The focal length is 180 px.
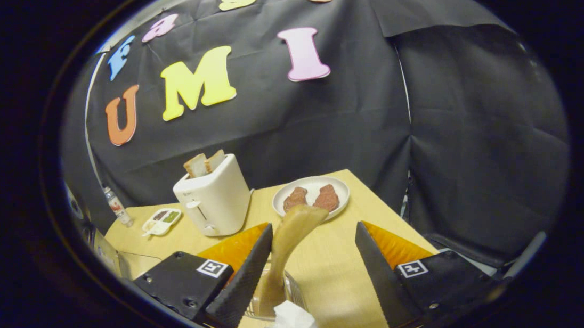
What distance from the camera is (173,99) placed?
1.936 ft

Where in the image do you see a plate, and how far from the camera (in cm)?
[311,191], 49.9 cm

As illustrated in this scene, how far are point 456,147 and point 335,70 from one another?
24.28 inches

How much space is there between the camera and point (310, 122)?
2.151 ft

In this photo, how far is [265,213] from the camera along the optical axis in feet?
1.463

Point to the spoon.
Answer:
(285,252)

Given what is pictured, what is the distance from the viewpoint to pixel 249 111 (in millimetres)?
628

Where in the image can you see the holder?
(290, 297)

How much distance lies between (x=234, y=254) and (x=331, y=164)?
65.4cm

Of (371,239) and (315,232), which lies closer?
(371,239)

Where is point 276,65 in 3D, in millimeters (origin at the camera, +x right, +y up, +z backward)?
(-76, 437, -582)

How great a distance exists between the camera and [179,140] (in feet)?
2.081

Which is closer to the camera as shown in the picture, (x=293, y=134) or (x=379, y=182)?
(x=293, y=134)

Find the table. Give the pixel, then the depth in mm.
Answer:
(344,262), 241 mm

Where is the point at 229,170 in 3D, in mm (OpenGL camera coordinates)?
(-161, -20, -427)

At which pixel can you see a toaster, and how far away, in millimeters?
(213, 194), 331 millimeters

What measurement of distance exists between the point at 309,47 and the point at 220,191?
2.187 feet

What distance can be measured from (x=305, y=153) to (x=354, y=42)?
2.004ft

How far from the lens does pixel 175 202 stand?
686 millimetres

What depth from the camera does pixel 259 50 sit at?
561mm

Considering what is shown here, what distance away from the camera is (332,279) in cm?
21.1

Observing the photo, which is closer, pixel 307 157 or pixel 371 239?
pixel 371 239
